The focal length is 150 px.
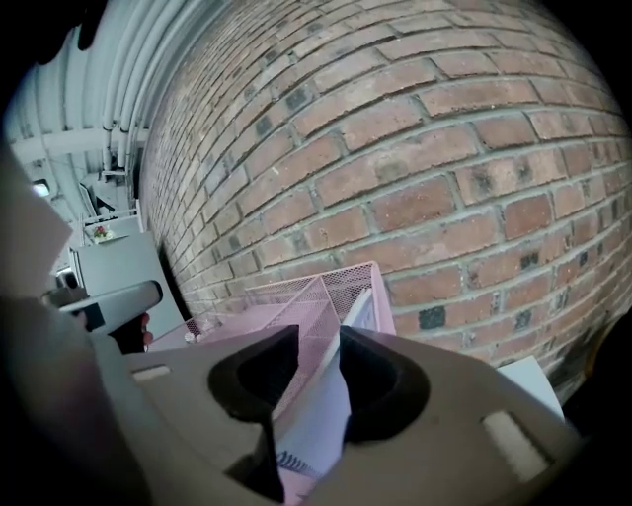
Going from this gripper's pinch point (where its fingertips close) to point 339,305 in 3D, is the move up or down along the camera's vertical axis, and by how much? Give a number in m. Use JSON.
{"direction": "down", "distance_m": 0.038}

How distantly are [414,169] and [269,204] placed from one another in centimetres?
23.7

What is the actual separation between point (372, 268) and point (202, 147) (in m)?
0.531

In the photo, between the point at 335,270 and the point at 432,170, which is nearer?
the point at 432,170

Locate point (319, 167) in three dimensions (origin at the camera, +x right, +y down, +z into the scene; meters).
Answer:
(0.006, -0.128, 0.204)

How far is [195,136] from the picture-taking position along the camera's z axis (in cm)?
32.3

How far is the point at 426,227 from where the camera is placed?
6.51 inches

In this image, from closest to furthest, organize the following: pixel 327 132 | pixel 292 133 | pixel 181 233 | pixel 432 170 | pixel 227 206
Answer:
pixel 432 170, pixel 327 132, pixel 292 133, pixel 227 206, pixel 181 233

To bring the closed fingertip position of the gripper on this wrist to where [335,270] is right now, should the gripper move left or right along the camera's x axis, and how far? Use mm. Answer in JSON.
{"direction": "right", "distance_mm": 38}

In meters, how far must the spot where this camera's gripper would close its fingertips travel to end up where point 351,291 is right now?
0.139

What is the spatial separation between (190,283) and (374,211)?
2.781 ft

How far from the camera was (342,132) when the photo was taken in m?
0.175

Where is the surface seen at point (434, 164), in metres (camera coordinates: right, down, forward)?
(0.147, -0.109, 0.139)

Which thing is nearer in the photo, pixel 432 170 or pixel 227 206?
pixel 432 170

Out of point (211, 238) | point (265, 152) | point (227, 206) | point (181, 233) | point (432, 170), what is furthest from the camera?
point (181, 233)

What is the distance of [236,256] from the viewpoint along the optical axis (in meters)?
0.352

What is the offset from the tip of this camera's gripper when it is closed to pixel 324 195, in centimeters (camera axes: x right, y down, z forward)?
(2.0, -14.0, 10.7)

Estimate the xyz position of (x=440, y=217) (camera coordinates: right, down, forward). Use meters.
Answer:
(0.158, -0.045, 0.153)

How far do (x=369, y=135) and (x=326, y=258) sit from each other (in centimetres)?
19.0

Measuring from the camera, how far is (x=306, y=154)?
20.6cm

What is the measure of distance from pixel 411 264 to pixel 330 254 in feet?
0.395

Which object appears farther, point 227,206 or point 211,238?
point 211,238

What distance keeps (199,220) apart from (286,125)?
0.391 metres

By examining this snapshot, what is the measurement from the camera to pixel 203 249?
0.434m

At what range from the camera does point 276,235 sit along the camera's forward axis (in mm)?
274

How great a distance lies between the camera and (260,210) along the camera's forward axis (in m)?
0.276

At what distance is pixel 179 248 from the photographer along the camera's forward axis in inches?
22.45
